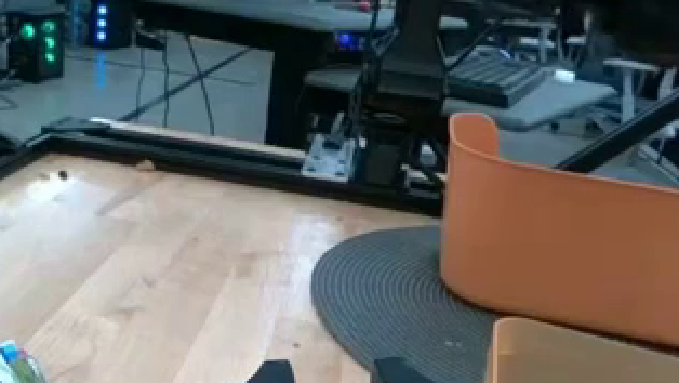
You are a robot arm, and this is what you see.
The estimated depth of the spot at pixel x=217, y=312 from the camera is 46 cm.
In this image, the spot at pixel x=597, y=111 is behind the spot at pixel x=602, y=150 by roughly 54 cm.
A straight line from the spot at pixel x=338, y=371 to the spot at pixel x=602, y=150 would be 43 cm long.
